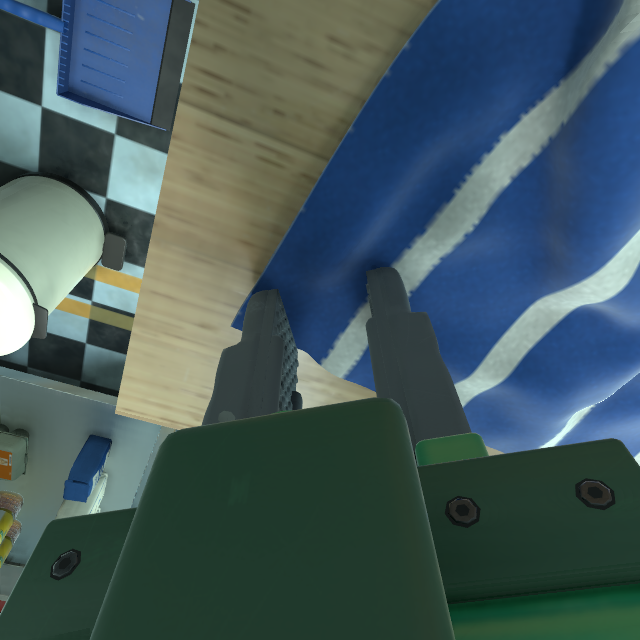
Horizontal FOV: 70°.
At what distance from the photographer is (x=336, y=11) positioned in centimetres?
11.2

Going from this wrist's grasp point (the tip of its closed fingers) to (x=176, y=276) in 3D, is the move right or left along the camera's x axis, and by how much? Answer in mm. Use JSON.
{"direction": "left", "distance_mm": 51}

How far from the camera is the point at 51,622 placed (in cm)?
6.4

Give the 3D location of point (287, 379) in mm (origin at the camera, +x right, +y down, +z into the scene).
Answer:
(-10, 18, 137)

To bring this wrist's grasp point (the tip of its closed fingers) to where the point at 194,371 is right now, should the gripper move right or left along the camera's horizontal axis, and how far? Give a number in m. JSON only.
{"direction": "left", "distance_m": 0.051}

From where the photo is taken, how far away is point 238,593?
0.130 ft

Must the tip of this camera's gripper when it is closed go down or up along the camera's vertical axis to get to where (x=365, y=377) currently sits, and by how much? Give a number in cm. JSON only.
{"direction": "down", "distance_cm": 2.4}

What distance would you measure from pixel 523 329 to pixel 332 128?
0.095 meters

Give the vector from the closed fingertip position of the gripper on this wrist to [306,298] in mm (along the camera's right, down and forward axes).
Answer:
(-8, -5, -3)

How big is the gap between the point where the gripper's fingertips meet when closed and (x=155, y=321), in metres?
0.062

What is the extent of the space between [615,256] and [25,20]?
1.128 m

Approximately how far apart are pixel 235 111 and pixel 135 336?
8.7 cm

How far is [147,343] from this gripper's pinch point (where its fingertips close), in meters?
0.068

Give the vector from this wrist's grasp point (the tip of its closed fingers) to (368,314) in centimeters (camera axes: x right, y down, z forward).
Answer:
(1.4, 0.0, 0.1)

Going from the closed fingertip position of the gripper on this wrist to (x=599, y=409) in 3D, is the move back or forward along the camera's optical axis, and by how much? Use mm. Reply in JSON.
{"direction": "forward", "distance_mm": 25}

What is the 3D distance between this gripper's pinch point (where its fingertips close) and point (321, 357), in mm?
20

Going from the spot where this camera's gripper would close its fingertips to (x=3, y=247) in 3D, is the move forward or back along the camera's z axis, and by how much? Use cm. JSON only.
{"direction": "forward", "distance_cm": 62.6}

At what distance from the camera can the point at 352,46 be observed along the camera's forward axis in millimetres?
116

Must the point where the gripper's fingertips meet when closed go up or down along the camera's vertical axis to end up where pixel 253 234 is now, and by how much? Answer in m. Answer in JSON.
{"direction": "up", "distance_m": 0.025}

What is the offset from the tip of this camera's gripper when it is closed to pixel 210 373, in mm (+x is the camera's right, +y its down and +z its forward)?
(-45, 23, 17)
